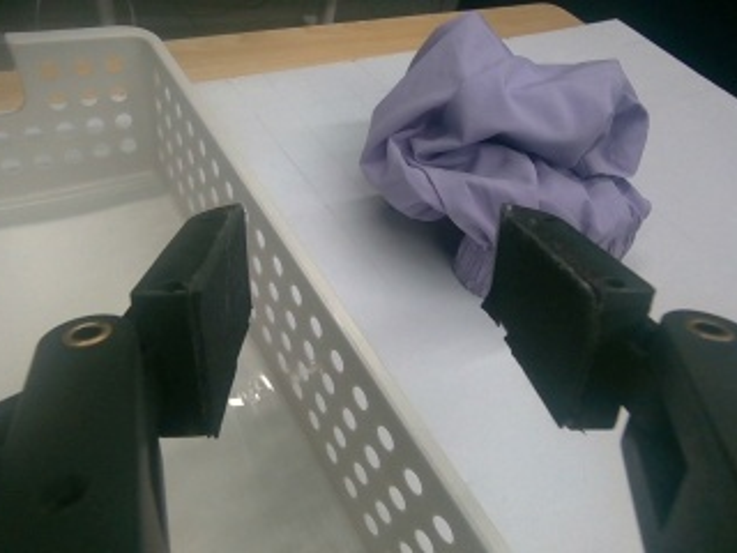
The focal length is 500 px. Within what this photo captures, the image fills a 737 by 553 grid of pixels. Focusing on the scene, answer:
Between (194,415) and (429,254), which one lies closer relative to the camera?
(194,415)

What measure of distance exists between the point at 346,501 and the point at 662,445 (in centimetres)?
15.0

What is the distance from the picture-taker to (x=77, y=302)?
9.26 inches

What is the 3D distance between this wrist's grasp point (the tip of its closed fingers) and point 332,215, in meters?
0.209

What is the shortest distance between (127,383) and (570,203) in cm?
24.6

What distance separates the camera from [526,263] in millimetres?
99

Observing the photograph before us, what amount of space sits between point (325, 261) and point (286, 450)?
11.1 cm

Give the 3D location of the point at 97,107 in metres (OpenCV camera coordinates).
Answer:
(-0.142, -0.089, 0.255)

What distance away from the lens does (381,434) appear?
155mm

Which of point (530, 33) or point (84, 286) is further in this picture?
point (530, 33)

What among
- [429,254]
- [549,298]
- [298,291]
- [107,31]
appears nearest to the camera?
[549,298]

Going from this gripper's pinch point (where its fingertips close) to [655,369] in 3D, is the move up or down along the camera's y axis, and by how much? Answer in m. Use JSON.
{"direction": "down", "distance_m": 0.018}

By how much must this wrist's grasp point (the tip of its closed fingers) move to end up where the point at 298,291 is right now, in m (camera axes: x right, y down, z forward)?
(-0.025, 0.010, 0.071)

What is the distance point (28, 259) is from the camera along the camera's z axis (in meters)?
0.244

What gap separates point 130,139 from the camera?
0.277 m

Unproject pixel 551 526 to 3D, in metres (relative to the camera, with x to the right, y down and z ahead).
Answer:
(0.079, 0.109, 0.219)

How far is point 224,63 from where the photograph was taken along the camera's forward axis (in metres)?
0.427

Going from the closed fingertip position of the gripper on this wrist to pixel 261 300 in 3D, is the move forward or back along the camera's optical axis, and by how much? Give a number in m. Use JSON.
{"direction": "forward", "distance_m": 0.107}

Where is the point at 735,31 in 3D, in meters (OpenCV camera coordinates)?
(0.557, -0.373, 0.782)

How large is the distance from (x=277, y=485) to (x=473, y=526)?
0.331 ft

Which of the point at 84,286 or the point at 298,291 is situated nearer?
the point at 298,291

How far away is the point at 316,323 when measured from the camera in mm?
172

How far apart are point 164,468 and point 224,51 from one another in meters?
0.372

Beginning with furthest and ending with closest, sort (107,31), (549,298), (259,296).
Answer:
(107,31) → (259,296) → (549,298)

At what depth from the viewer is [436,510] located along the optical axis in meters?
0.141

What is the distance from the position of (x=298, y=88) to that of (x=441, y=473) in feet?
1.101

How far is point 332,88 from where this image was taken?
0.404 m
